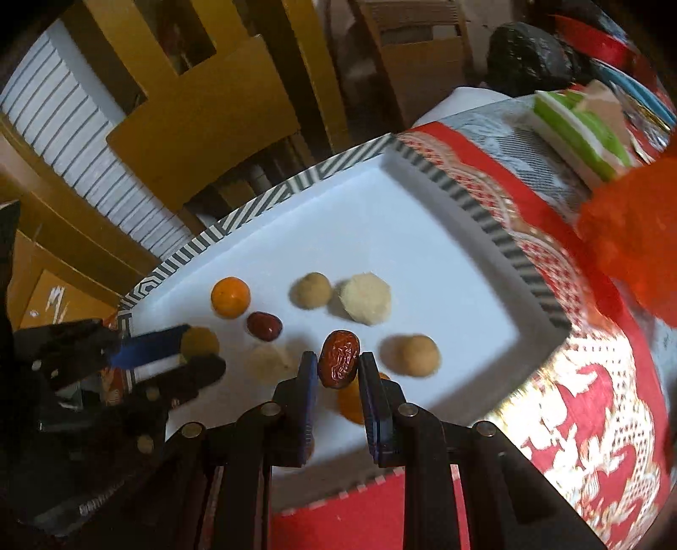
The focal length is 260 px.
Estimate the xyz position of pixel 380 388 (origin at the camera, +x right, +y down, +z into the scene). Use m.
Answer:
(0.017, 0.036, 0.090)

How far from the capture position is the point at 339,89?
0.552 meters

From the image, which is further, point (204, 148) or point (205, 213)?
point (205, 213)

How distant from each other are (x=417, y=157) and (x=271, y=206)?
135 millimetres

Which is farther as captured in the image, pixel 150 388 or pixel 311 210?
pixel 311 210

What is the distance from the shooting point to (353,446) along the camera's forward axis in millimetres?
148

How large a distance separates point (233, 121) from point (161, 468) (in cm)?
59.1

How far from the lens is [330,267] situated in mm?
203

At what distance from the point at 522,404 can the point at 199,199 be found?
73.4 cm

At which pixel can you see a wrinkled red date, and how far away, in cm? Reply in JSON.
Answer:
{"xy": [338, 359], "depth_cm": 11.5}

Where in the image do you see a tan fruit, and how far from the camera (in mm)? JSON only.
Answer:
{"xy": [309, 290], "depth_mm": 176}

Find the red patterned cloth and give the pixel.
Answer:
[593, 401]

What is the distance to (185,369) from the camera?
0.110m

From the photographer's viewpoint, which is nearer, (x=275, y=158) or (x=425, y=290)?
(x=425, y=290)

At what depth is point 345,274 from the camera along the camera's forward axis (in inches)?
7.78

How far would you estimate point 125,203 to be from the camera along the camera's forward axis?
462mm

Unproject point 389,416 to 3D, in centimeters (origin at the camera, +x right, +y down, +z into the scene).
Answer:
(1.8, 4.0, 7.5)

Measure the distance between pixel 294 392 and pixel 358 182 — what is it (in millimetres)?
204

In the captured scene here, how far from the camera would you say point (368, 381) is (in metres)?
0.095

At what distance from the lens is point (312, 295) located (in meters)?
0.176
